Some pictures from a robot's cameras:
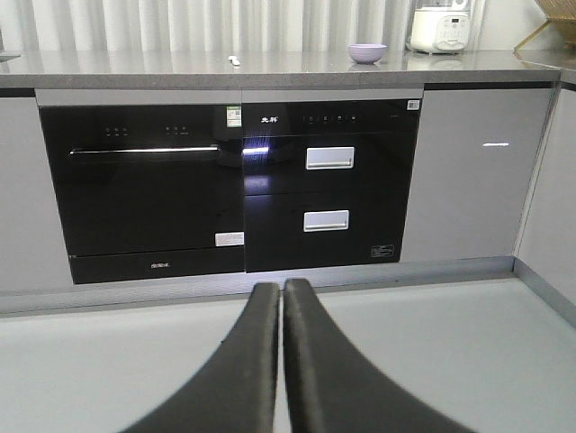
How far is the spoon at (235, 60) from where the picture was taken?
5.0ft

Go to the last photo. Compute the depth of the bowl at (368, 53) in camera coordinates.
4.9ft

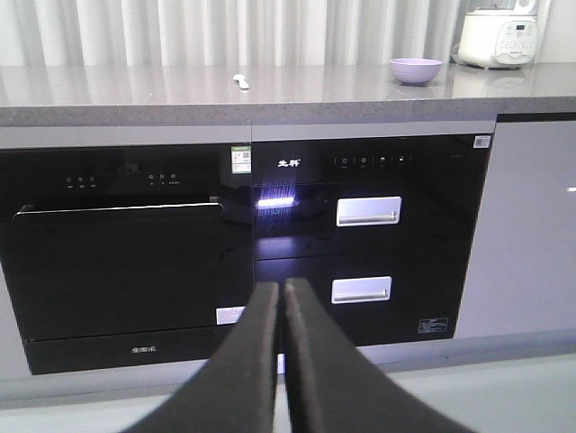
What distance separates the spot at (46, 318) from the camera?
3.7ft

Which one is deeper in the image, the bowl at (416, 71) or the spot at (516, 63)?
the spot at (516, 63)

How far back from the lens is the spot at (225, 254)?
3.6ft

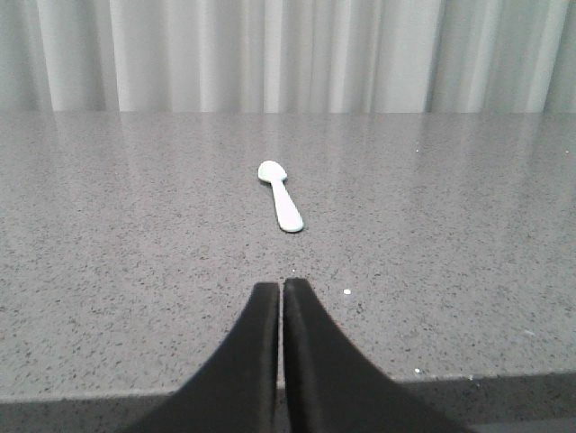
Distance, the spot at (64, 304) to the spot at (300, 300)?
0.8ft

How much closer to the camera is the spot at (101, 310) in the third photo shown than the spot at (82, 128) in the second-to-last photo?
2.0ft

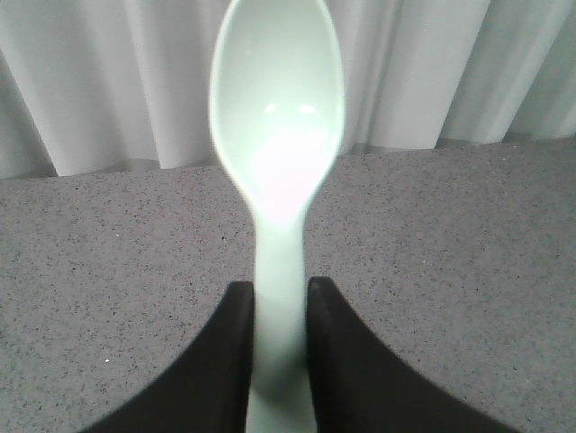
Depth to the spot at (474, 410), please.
0.2ft

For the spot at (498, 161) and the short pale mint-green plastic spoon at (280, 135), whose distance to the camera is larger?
the spot at (498, 161)

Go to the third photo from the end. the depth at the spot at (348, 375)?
0.2ft

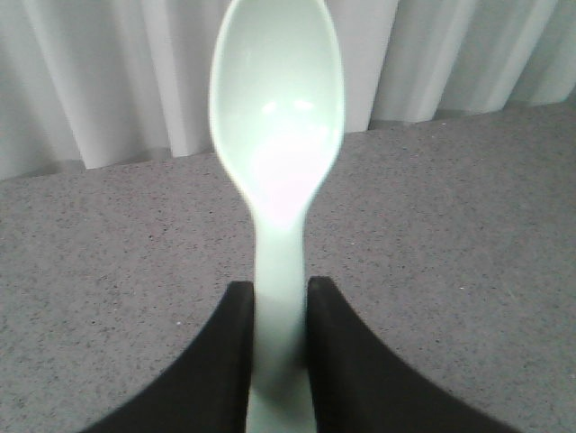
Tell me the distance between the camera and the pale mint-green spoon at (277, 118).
0.4ft

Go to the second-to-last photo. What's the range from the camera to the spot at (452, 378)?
1.5ft

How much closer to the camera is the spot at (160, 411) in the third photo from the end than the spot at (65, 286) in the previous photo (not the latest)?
1.5ft

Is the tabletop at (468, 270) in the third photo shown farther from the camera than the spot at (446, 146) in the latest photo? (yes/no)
no

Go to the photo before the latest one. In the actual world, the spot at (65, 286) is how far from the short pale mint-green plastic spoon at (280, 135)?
1.6ft

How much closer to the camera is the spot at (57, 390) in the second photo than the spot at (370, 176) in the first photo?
1.1ft

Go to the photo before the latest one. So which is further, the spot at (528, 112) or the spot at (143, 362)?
the spot at (528, 112)

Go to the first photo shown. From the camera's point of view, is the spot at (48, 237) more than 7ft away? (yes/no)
no

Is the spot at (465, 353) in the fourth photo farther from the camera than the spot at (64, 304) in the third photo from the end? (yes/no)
yes

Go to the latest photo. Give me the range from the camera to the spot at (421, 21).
2.1ft

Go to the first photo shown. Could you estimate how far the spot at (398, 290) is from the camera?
5.7ft

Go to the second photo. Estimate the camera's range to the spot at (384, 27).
5.0ft

